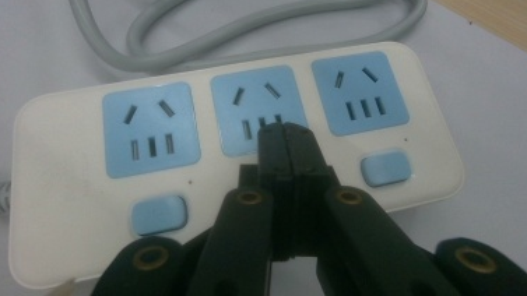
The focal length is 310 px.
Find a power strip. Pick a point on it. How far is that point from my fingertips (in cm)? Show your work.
Where the fingertips would meet: at (279, 146), depth ~ 11.2 cm
Power strip: at (133, 148), depth ~ 11.1 cm
Forward = object depth - fingertip depth = 11.1 - 11.2 = -0.1 cm
Right of the fingertips ~ -5.3 cm
Down from the fingertips ~ 0.1 cm
Straight-line distance = sqrt(forward**2 + right**2 + down**2) = sqrt((-0.1)**2 + (-5.3)**2 + 0.1**2) = 5.3 cm
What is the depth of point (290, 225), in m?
0.078
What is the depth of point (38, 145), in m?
0.110
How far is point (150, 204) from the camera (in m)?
0.104
